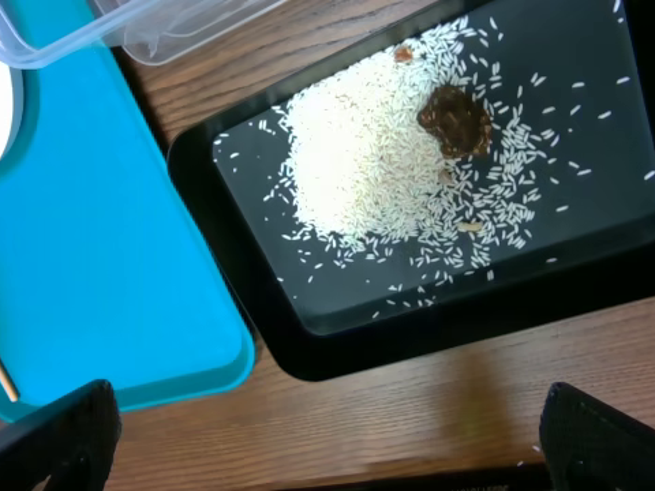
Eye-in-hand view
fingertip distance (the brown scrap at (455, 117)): 189 millimetres.
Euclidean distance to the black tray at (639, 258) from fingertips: 259 millimetres.
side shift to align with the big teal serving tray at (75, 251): Left 201 millimetres.
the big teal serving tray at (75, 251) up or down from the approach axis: Down.
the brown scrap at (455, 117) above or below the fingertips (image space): Above.
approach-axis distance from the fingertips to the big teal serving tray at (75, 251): 240 millimetres.
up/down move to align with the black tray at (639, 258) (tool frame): Down 49 millimetres.
